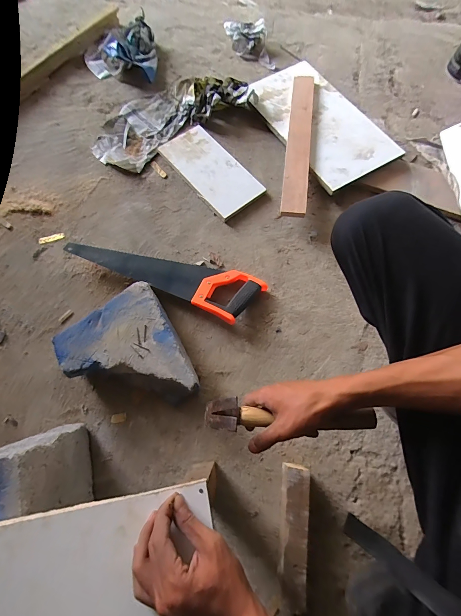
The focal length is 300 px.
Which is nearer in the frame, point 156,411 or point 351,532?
point 351,532

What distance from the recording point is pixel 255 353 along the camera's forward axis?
0.616 m

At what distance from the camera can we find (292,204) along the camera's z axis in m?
0.656

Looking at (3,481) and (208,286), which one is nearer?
(3,481)

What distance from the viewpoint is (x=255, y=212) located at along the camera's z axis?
0.724m

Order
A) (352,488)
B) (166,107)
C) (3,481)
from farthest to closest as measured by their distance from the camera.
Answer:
(166,107) > (352,488) > (3,481)

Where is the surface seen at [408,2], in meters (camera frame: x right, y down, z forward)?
(0.666, -1.139, 1.107)

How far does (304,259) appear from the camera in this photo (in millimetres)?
684

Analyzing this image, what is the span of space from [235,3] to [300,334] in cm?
113.8

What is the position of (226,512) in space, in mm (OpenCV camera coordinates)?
(-7, 362, 526)

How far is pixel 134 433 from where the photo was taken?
22.36 inches

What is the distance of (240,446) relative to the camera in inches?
22.13

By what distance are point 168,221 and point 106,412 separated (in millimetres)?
442

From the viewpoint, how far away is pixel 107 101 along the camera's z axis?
819 mm

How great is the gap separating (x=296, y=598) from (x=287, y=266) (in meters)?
0.584

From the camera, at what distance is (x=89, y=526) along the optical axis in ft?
1.098

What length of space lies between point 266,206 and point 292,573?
2.354 ft

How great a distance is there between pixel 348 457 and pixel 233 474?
218 millimetres

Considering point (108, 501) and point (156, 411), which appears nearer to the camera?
point (108, 501)

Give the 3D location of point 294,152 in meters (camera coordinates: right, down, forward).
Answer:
(0.153, -0.374, 0.712)

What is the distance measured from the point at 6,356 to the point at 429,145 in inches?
44.71

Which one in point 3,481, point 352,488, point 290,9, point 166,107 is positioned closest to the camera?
point 3,481

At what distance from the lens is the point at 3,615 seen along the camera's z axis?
31.0 centimetres
